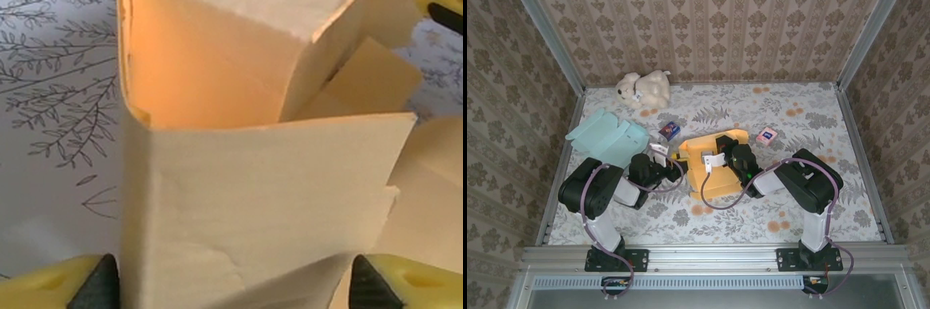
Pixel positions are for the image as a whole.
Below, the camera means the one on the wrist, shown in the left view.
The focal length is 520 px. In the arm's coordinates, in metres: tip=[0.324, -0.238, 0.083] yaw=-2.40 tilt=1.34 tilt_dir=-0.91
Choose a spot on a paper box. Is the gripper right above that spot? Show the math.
Paper box: pixel (250, 165)
Where the gripper would land: (237, 278)
Error right in the image ≈ -0.008 m, after correcting for the viewing angle (in raw pixels, the point is right of the landing spot)
Error up in the image ≈ 0.000 m
Image right, in the arm's axes = (cos(yaw), sin(yaw)) = (cos(-2.40), sin(-2.40)) = (-0.737, -0.675)
Image up, in the arm's axes = (-sin(yaw), cos(yaw)) = (0.675, -0.737)
Move = error right · image right + error up · image up = -0.008 · (-0.737, -0.675) + 0.000 · (0.675, -0.737) = (0.006, 0.005) m
Goal = tip + move = (0.324, -0.238) + (0.006, 0.005) = (0.330, -0.233) m
Length of the move = √(0.006² + 0.005²) = 0.008 m
Lined up (within 0.02 m)? 0.008 < 0.02, so yes
